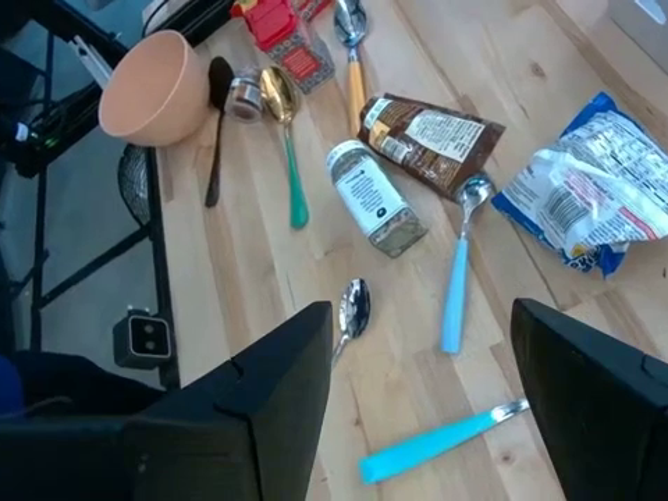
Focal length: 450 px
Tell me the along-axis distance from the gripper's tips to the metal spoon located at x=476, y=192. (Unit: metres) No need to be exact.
0.27 metres.
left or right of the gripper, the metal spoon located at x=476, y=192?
Right.
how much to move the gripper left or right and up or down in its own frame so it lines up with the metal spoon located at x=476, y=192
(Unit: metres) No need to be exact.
0.06 metres to the right / 0.03 metres down.
